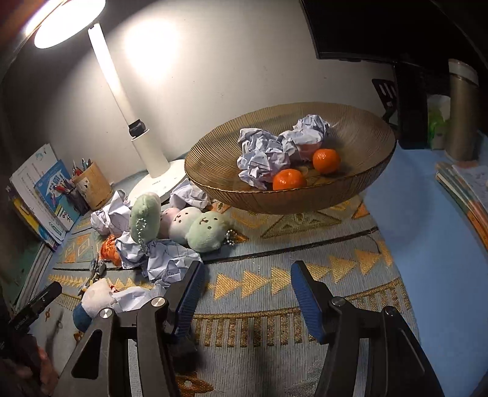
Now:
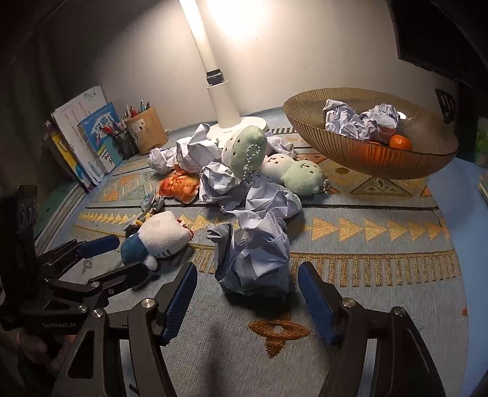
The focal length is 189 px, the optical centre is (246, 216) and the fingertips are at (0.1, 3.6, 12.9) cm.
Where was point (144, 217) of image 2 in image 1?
[89, 283]
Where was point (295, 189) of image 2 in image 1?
[195, 248]
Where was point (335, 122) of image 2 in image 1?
[247, 155]
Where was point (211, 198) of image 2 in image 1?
[130, 265]
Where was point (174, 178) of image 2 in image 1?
[108, 243]
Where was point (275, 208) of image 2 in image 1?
[169, 277]
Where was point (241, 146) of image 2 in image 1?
[132, 220]
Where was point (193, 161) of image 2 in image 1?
[116, 228]
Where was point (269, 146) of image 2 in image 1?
[181, 199]
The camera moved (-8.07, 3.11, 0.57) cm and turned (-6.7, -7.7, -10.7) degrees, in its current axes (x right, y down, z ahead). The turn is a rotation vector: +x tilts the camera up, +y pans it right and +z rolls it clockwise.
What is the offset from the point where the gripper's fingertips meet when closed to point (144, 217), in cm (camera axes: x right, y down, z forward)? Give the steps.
Same point in image 1: (89, 283)
Lens distortion: too large to triangulate
Estimated depth: about 23.3 cm
Right of the camera: about -14.1 cm
Down from the camera: about 0.1 cm
Offset = (right, down, depth) - fingertips = (-14.1, 0.1, 23.3) - (0.1, 3.6, 12.9) = (-14.2, -3.5, 10.4) cm
Between the fingers? no
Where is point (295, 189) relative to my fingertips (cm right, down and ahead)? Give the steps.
Same point in image 1: (195, 248)
Lens distortion: small
Without the rotation = (195, 248) rotated by (6.7, 7.7, 10.7) degrees = (219, 218)
Disparity in x = 219 - 295 = -76 px
Pixels from centre = 219 - 246 = -27 px
Depth = (focal length * move right - pixels from centre * move ahead) / disparity = (189 * (-8.07) - (-27) * 0.57) / (-76) = (-1525.23 - (-15.39)) / (-76) = -1509.84 / (-76) = 19.9 cm
Right of the camera: about 5.3 cm
Down from the camera: about -3.0 cm
Offset = (right, down, depth) - fingertips = (5.3, -3.0, 19.9) - (0.1, 3.6, 12.9) = (5.2, -6.6, 7.0) cm
Between the fingers? no
